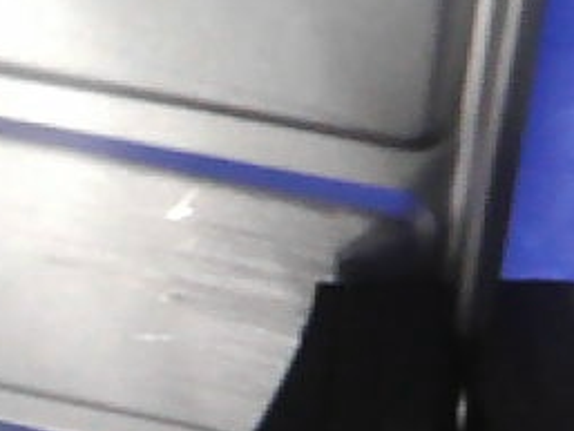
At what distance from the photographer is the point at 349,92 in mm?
112

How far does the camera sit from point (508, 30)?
104mm

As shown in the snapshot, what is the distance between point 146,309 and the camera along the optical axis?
0.128 m

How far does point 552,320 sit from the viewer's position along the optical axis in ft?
0.335

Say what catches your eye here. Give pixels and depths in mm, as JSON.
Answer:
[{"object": "tray", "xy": [72, 7], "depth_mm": 119}]

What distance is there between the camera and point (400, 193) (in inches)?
4.45

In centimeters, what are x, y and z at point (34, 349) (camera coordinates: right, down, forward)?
(-2.8, 1.5, 13.3)

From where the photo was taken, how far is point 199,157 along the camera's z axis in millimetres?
120

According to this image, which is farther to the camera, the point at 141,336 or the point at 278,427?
the point at 141,336

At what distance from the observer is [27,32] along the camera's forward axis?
0.397 ft

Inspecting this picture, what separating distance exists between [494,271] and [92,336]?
1.88 inches

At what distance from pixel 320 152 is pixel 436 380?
2.9 cm

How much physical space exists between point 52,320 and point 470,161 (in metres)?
0.052

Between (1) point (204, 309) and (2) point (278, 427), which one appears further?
(1) point (204, 309)

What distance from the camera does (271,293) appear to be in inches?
4.80

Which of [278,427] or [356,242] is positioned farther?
[356,242]

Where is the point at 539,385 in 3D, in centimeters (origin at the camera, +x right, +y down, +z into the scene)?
(2.1, 1.4, 9.4)

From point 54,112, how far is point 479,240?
0.048 meters
